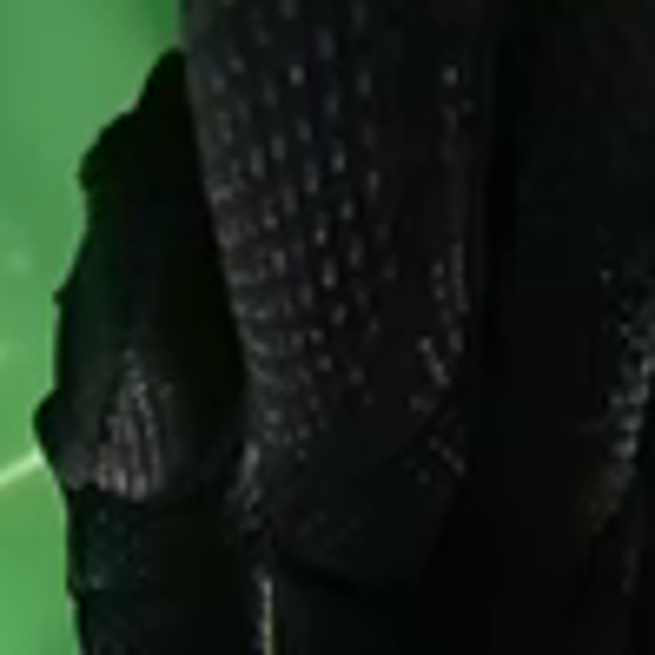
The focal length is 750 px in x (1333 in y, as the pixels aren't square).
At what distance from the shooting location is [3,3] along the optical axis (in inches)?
45.16

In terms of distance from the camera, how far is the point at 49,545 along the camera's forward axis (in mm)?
1252

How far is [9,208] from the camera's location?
117.4 cm

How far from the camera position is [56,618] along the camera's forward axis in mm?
1269

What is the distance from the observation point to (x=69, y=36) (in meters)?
1.21

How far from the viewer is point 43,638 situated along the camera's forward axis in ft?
4.13

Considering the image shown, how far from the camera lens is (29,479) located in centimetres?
122.7
